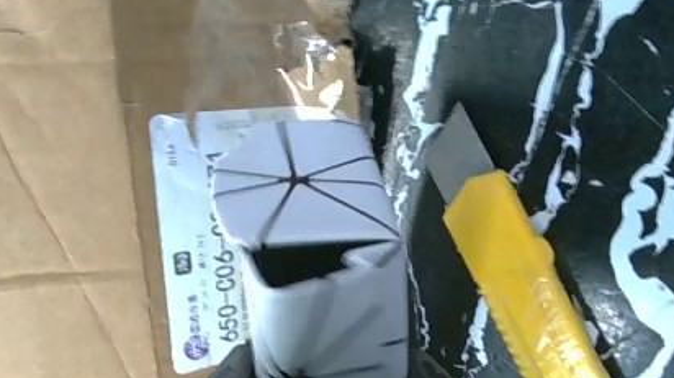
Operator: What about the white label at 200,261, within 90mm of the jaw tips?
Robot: yes
